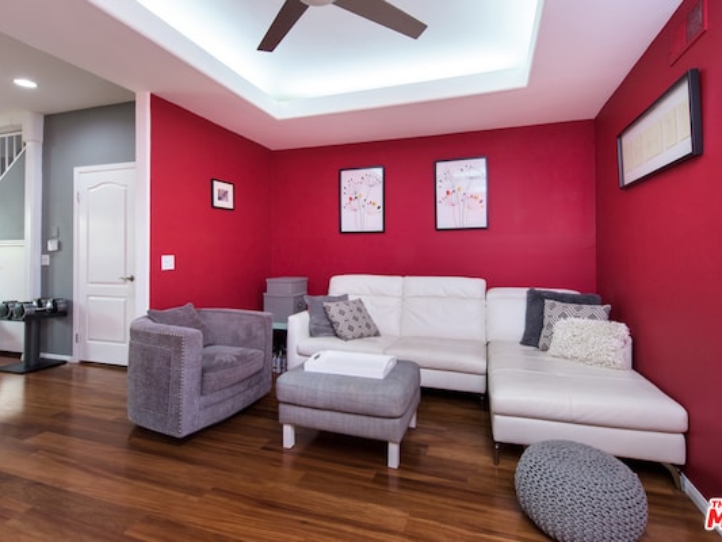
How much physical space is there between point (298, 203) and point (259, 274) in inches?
38.6

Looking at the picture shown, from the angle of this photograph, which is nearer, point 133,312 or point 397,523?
point 397,523

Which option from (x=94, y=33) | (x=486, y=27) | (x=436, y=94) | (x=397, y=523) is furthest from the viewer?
(x=436, y=94)

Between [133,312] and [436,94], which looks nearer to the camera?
[436,94]

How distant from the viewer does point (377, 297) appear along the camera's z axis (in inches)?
162

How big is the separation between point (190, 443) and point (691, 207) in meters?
3.06

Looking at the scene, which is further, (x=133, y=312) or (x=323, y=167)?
(x=323, y=167)

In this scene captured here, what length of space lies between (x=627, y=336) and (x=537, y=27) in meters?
2.02

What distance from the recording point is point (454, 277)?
4.25 meters

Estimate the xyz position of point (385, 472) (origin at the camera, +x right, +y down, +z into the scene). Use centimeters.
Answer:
(13, 108, 222)

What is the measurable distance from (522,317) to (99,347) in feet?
13.8

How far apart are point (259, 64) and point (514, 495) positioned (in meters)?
3.50

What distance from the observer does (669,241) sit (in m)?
2.41

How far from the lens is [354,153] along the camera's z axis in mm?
4704

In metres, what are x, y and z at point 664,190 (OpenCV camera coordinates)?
(1.72, -0.46, 2.46)

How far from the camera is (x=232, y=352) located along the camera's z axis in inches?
116

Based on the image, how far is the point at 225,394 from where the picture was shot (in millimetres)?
2722

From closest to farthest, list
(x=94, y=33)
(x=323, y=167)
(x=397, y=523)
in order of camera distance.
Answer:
(x=397, y=523)
(x=94, y=33)
(x=323, y=167)

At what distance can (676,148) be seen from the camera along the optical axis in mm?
2255

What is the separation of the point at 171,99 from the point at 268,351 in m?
2.27

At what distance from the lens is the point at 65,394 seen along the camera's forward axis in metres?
3.25

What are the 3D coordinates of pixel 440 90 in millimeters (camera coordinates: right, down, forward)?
(646, -1483, 3406)

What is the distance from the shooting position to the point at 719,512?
1794 millimetres
